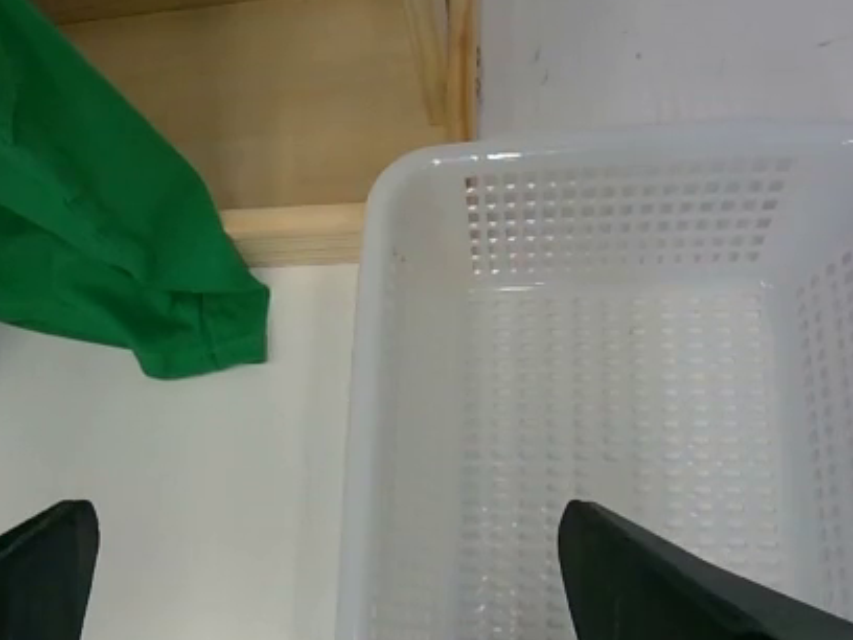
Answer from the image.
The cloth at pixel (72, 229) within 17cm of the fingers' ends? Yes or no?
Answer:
No.
